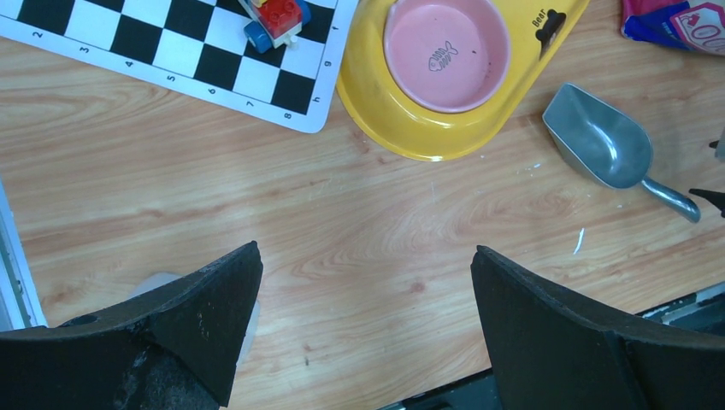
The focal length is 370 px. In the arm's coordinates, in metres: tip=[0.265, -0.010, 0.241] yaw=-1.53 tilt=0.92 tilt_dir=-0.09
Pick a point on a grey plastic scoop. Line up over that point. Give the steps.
Grey plastic scoop: pixel (603, 141)
Going straight down, the gripper lands at: (327, 229)
Offset right in the picture ≈ 0.326 m
Offset up in the picture ≈ 0.109 m
Picture right, in the arm's axes = (cos(yaw), sin(yaw)) = (cos(-1.53), sin(-1.53)) = (0.041, -0.999)
Picture up, in the arm's axes = (-sin(yaw), cos(yaw)) = (0.999, 0.041)
Move = offset right × picture right + offset up × picture up = 0.326 × (0.041, -0.999) + 0.109 × (0.999, 0.041) = (0.122, -0.321) m
Goal = tip + move = (0.265, -0.010) + (0.122, -0.321) = (0.387, -0.331) m
Distance to move = √(0.122² + (-0.321)²) = 0.343 m
Lined up before the move (within 0.02 m)? 0.343 ≥ 0.02, so no
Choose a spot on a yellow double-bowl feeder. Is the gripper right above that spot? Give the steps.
Yellow double-bowl feeder: pixel (431, 108)
Going straight down, the gripper lands at: (327, 229)
Offset right in the picture ≈ 0.093 m
Offset up in the picture ≈ 0.118 m
Picture right, in the arm's axes = (cos(yaw), sin(yaw)) = (cos(-1.53), sin(-1.53)) = (0.041, -0.999)
Picture up, in the arm's axes = (-sin(yaw), cos(yaw)) = (0.999, 0.041)
Move = offset right × picture right + offset up × picture up = 0.093 × (0.041, -0.999) + 0.118 × (0.999, 0.041) = (0.122, -0.088) m
Goal = tip + move = (0.265, -0.010) + (0.122, -0.088) = (0.387, -0.098) m
Distance to move = √(0.122² + (-0.088)²) = 0.150 m
Lined up (within 0.02 m)? 0.150 ≥ 0.02, so no
